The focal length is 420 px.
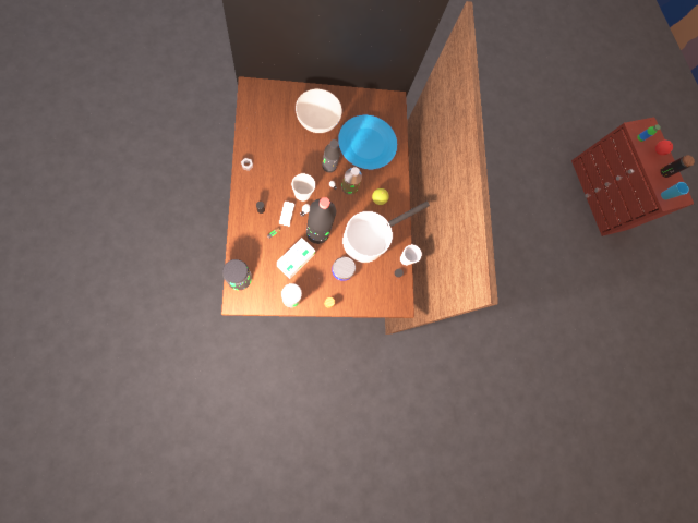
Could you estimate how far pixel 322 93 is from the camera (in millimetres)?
1647

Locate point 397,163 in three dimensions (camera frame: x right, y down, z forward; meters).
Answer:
(0.197, -0.395, 1.690)

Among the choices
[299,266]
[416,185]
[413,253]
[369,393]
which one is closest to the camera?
[299,266]

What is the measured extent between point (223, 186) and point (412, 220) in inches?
46.06

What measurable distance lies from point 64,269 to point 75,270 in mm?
54

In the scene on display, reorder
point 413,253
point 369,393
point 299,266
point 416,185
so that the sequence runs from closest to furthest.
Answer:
point 299,266 → point 413,253 → point 416,185 → point 369,393

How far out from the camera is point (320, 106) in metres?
1.685

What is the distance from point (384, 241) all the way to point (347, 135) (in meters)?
0.459

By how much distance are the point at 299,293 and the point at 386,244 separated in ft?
1.281

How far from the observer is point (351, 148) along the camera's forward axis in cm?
167.2

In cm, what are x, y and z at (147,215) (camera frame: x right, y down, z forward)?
(-111.4, -25.7, 230.9)

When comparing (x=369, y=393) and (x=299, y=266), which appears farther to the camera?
(x=369, y=393)

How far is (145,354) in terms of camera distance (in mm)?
2140

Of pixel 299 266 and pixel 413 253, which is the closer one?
pixel 299 266

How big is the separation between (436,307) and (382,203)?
1.459ft

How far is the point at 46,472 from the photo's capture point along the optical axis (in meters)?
1.960

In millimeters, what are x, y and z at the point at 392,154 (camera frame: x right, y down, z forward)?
(174, -433, 1680)

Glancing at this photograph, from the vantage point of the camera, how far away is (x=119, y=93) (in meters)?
2.453

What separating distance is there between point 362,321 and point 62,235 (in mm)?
1673

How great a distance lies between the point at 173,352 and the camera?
2162 mm

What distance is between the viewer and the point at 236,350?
2.207 m

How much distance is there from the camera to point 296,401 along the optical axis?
7.183ft
